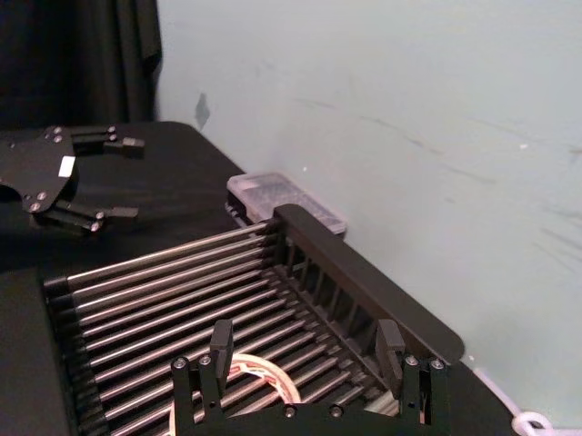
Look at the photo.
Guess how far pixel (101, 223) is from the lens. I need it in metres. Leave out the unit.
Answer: 0.270
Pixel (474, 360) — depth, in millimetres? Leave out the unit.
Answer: 336
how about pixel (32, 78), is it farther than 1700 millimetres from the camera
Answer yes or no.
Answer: No.
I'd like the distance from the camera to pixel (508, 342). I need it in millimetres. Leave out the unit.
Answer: 303
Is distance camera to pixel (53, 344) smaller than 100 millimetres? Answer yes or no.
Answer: No.
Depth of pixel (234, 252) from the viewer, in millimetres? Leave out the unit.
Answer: 364
